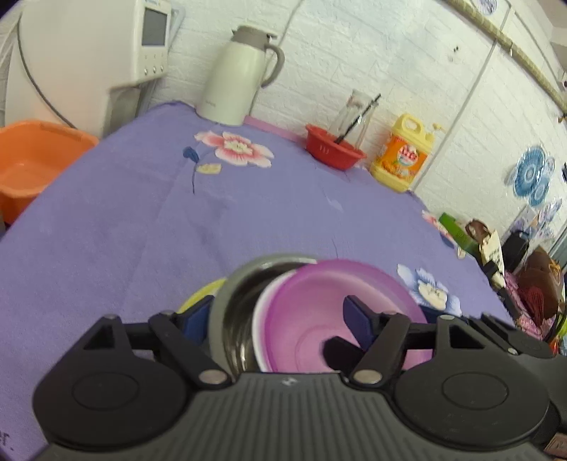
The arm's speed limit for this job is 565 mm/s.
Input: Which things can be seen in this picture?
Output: There is a table with a floral purple cloth, a pale pitcher, a red bowl, a yellow bottle, an orange basin, a pink container, a silver bowl and a black gripper.
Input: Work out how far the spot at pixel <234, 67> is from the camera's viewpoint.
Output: 51.4 centimeters
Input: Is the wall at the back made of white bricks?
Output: Yes, the back wall is white brick.
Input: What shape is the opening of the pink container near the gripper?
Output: Round
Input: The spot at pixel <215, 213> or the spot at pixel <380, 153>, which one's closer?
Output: the spot at pixel <215, 213>
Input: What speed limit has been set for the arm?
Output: The arm's speed limit is 565 mm/s.
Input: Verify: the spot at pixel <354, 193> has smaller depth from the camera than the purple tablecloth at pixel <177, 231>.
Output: no
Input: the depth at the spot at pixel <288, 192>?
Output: 42.5 centimeters
